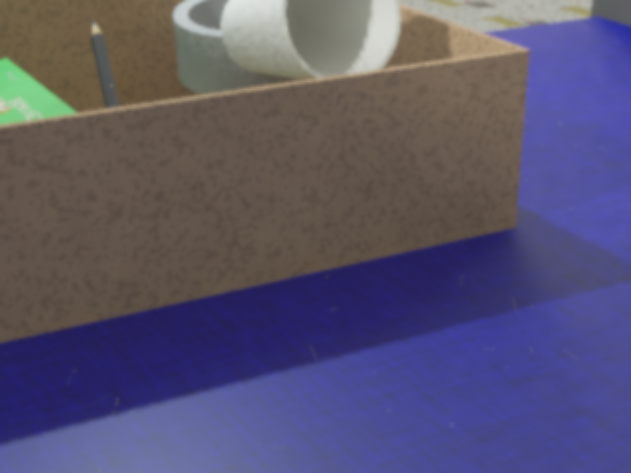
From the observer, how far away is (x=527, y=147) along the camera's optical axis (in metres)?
1.00

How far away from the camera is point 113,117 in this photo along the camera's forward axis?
0.67 metres

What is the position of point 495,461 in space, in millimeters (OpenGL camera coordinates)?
(82, -102, -589)

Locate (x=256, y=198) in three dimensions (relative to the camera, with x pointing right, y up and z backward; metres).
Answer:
(-0.034, 0.022, -0.735)

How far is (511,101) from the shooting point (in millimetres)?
807

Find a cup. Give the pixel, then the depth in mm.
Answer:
(320, 17), 880 mm

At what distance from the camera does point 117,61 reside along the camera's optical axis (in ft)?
3.22

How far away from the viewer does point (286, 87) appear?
2.359 feet

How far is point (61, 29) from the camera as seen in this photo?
949 millimetres

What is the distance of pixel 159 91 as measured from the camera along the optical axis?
1.01 metres

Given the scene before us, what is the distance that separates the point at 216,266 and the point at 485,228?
0.20 metres

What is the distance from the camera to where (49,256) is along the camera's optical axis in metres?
0.68

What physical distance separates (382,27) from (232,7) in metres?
0.11
